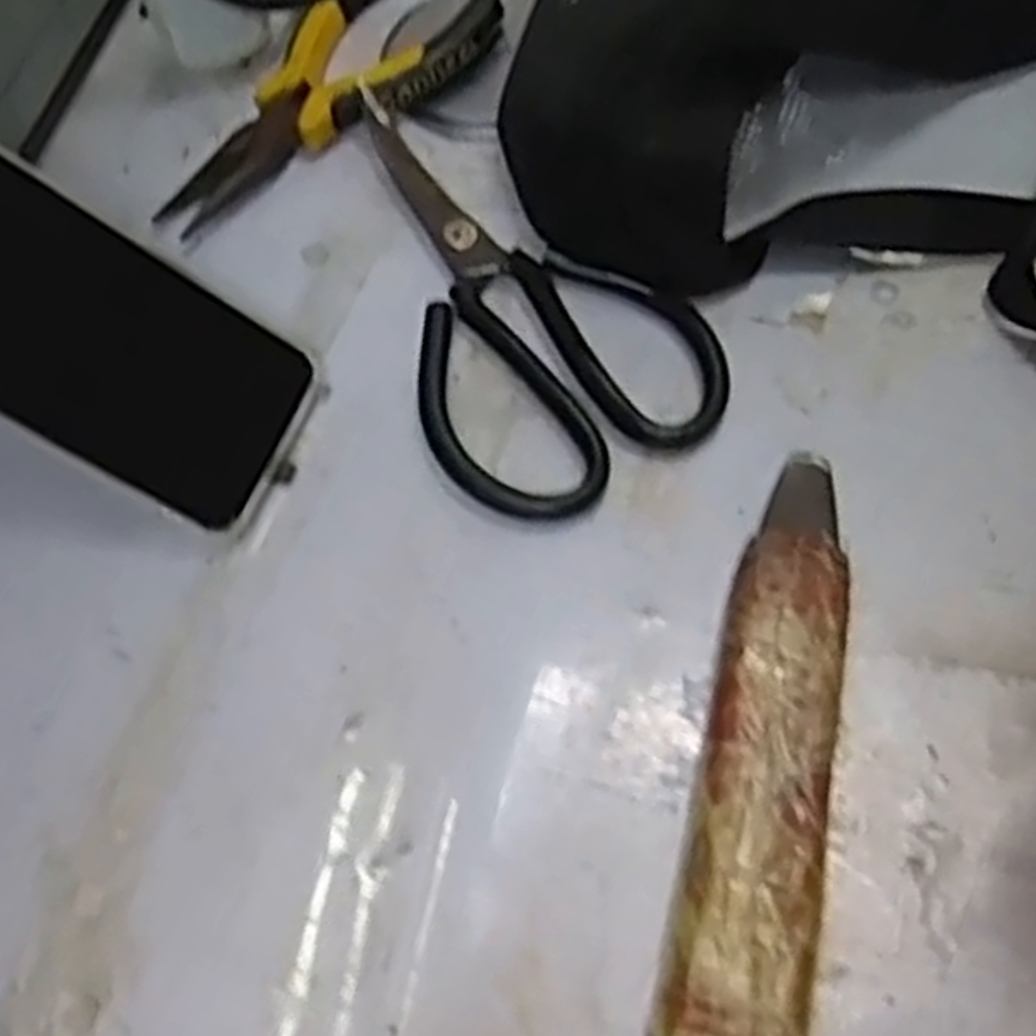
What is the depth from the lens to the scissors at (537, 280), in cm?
44.6
